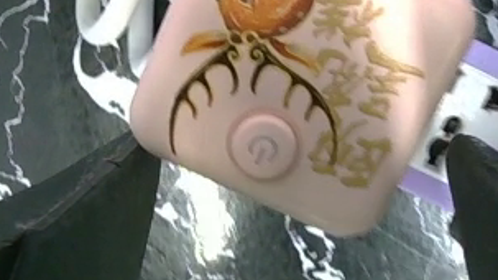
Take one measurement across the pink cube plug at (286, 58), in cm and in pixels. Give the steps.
True size ≈ 5.5 cm
Endpoints: (169, 5), (428, 124)
Size in pixels = √((428 − 169)² + (124 − 5)²) = 285 px
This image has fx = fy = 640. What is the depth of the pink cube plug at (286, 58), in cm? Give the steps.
Distance from the camera = focal length × true size / size in pixels = 640 × 5.5 / 285 = 12.4 cm
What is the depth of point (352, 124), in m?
0.12
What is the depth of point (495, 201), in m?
0.12
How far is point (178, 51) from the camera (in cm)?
12.4
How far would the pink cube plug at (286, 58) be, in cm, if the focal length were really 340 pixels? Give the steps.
Distance from the camera = focal length × true size / size in pixels = 340 × 5.5 / 285 = 6.6 cm
